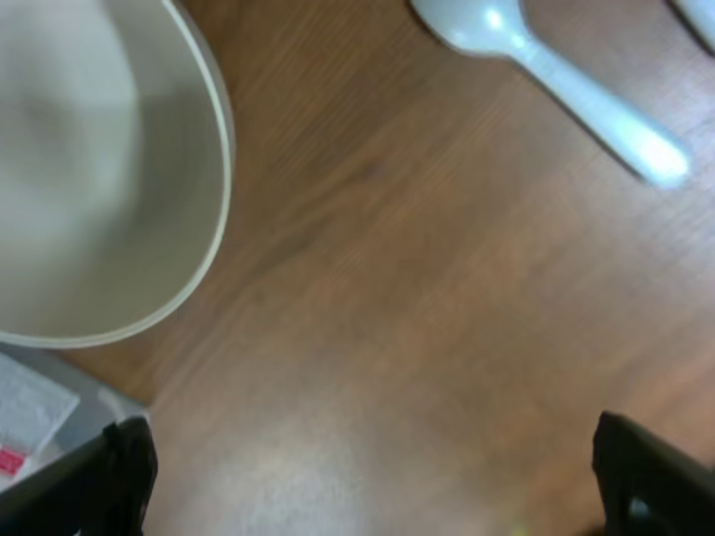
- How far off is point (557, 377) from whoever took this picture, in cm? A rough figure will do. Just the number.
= 29
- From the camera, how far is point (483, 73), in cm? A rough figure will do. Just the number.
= 21
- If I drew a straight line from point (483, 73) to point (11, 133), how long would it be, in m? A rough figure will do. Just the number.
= 0.22
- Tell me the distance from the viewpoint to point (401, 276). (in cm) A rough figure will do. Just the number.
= 26
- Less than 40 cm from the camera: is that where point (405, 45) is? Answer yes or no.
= yes
